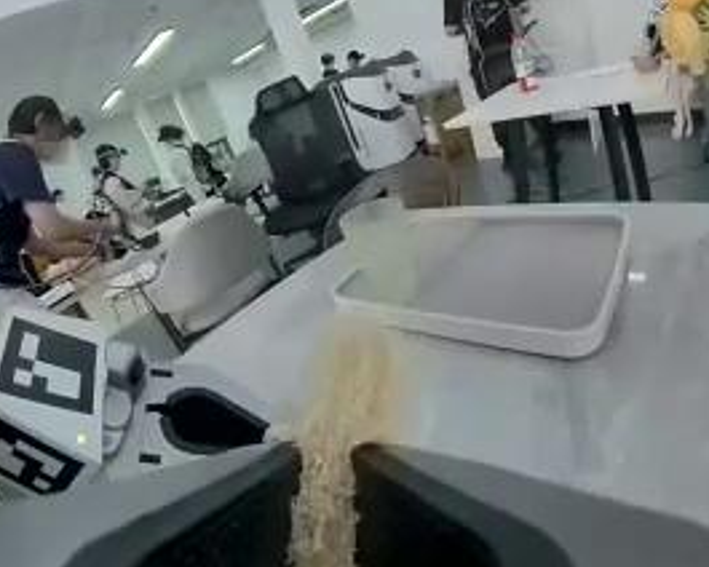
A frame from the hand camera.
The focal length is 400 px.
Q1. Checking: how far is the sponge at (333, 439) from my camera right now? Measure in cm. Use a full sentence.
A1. Relative to the camera, the sponge at (333, 439) sits at a depth of 11.0 cm.

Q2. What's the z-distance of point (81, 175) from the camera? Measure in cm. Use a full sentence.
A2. From the lens, point (81, 175) is about 345.8 cm away.

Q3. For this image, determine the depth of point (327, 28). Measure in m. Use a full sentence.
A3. The camera is separated from point (327, 28) by 3.835 m.

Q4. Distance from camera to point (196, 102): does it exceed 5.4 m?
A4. No

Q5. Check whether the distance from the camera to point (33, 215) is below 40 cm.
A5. No

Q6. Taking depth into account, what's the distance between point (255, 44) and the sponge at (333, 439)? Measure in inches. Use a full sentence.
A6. The straight-line distance between point (255, 44) and the sponge at (333, 439) is 189.6 in.

